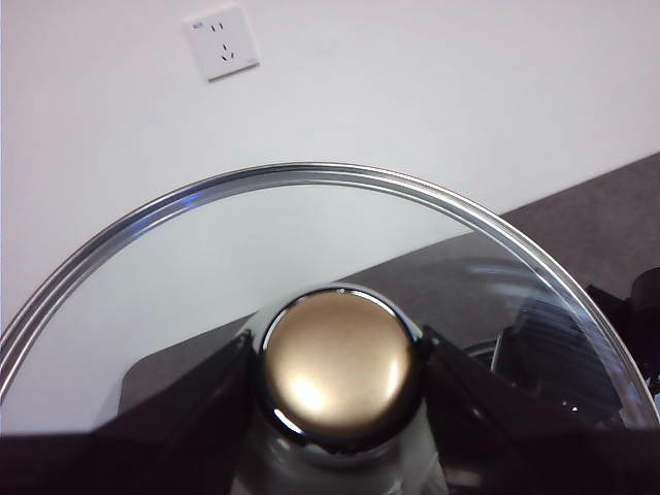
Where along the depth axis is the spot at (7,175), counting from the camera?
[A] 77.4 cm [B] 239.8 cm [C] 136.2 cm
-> A
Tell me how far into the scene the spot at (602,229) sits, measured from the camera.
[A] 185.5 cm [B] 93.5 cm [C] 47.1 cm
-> B
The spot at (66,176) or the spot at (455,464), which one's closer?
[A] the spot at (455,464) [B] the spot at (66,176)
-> A
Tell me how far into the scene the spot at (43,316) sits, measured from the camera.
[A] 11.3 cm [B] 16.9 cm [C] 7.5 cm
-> B
